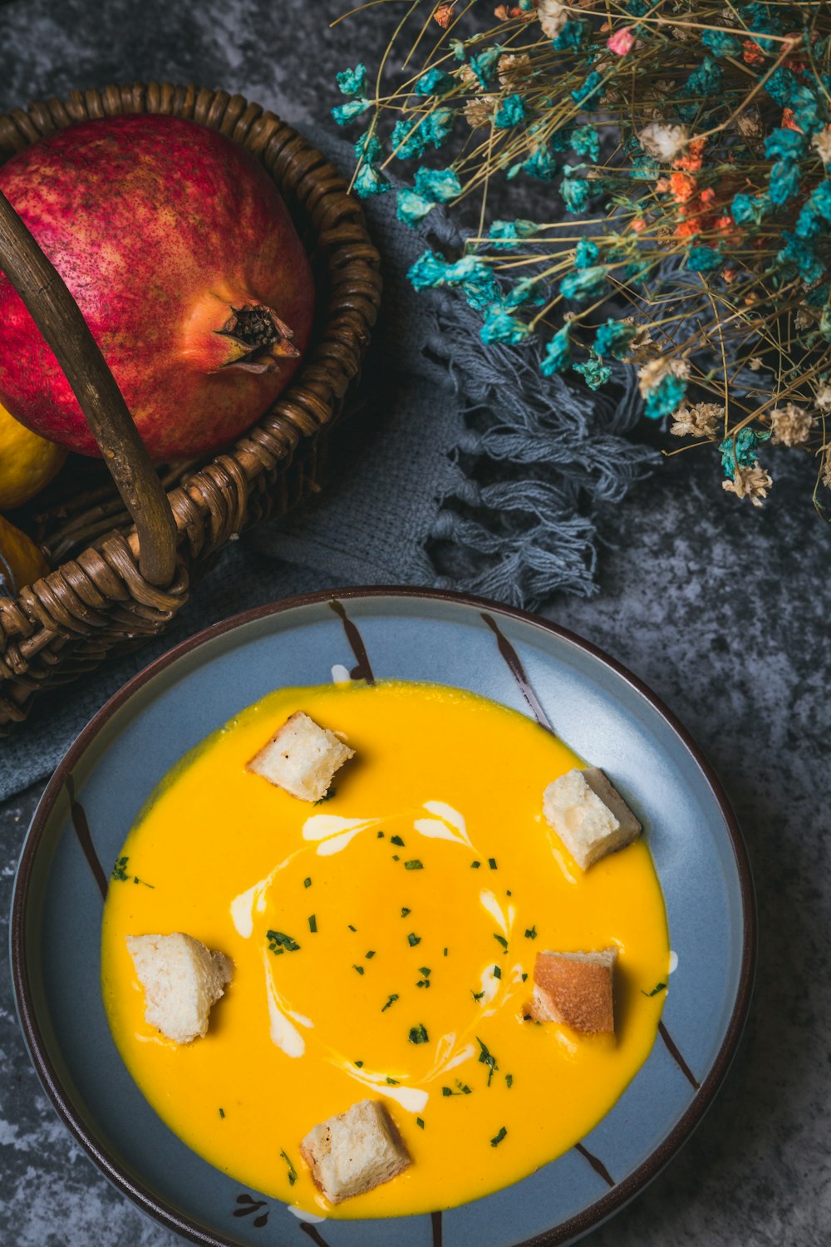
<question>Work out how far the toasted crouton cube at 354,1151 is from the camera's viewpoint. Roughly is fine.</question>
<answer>approximately 50 centimetres</answer>
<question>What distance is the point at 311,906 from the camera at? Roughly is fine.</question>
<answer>approximately 54 centimetres</answer>
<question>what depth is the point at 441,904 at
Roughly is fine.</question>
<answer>approximately 54 centimetres</answer>
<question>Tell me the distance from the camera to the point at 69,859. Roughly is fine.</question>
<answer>approximately 54 centimetres</answer>
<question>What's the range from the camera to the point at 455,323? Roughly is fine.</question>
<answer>approximately 60 centimetres</answer>
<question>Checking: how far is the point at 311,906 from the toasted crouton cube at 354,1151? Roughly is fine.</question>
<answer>approximately 7 centimetres</answer>
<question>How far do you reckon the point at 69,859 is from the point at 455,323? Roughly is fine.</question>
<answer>approximately 22 centimetres</answer>
